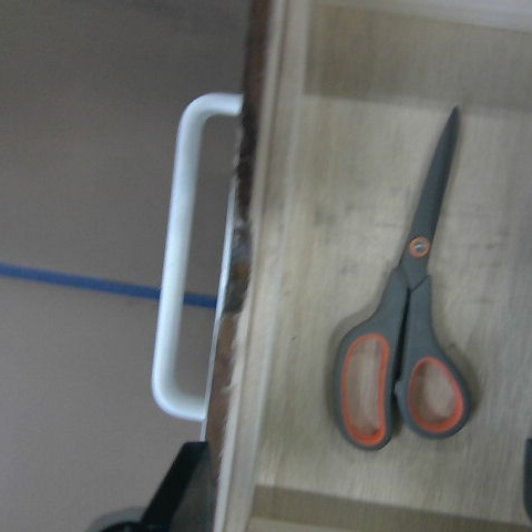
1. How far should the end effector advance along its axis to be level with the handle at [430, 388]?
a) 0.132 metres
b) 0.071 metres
a
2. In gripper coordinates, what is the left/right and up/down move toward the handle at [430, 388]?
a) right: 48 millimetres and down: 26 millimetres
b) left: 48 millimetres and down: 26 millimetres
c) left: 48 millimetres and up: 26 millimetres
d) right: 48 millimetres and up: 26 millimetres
a
